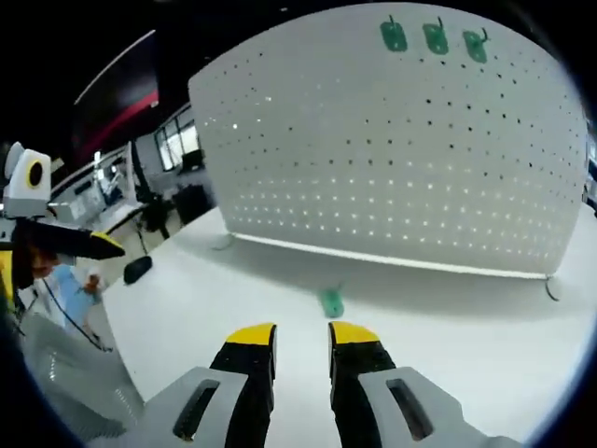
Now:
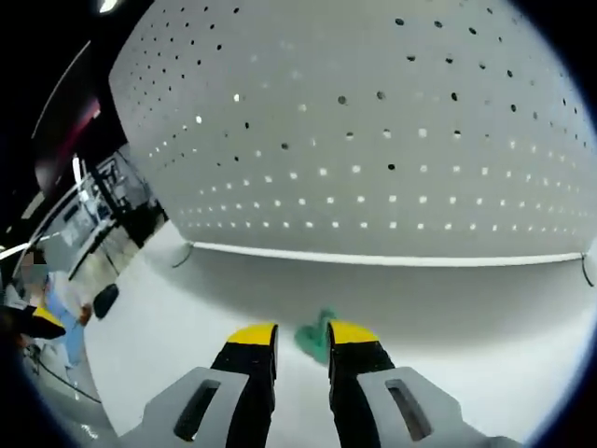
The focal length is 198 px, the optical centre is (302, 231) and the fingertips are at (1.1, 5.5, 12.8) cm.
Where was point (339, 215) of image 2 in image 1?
[359, 225]
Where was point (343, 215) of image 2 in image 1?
[362, 225]
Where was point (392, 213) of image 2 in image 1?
[395, 228]
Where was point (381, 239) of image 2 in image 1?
[386, 244]
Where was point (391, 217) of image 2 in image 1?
[394, 231]
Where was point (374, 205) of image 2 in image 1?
[384, 222]
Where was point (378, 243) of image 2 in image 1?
[384, 247]
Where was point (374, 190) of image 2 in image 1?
[385, 213]
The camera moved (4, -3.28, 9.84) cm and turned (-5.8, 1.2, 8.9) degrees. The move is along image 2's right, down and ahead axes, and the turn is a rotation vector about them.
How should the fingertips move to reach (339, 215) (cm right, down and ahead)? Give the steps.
Same point in image 1: (359, 225)
Lens distortion: small
With the camera's turn undone = (359, 225) rotated by (5.8, -1.2, -8.9) degrees = (352, 196)
Disparity in y = 196 - 215 = -19 px
Pixels from centre = 196 - 231 = -35 px
Depth = (focal length × move down - pixels from centre × move ahead) / disparity = (198 × (-3.28) - (-35) × 9.84) / (-19) = (-649.44 - (-344.4)) / (-19) = -305.04 / (-19) = 16.1 cm
Right of the camera = (x - centre x) × depth / focal length = (339 - 302) × 16.1 / 198 = 3.0 cm
Down from the camera = (y - centre y) × depth / focal length = (215 - 231) × 16.1 / 198 = -1.3 cm
From the fingertips = (right, down, depth) - fingertips = (3.0, -1.3, 16.1) - (1.1, 5.5, 12.8) = (1.9, -6.8, 3.3) cm
Would the fingertips close on that exact spot? no
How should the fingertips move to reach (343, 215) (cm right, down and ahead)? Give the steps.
Same point in image 1: (362, 225)
Lens distortion: small
With the camera's turn undone = (362, 225) rotated by (5.8, -1.2, -8.9) degrees = (355, 196)
Disparity in y = 196 - 215 = -19 px
Pixels from centre = 196 - 231 = -35 px
Depth = (focal length × move down - pixels from centre × move ahead) / disparity = (198 × (-3.28) - (-35) × 9.84) / (-19) = (-649.44 - (-344.4)) / (-19) = -305.04 / (-19) = 16.1 cm
Right of the camera = (x - centre x) × depth / focal length = (343 - 302) × 16.1 / 198 = 3.3 cm
Down from the camera = (y - centre y) × depth / focal length = (215 - 231) × 16.1 / 198 = -1.3 cm
From the fingertips = (right, down, depth) - fingertips = (3.3, -1.3, 16.1) - (1.1, 5.5, 12.8) = (2.2, -6.8, 3.3) cm
Would the fingertips close on that exact spot? no
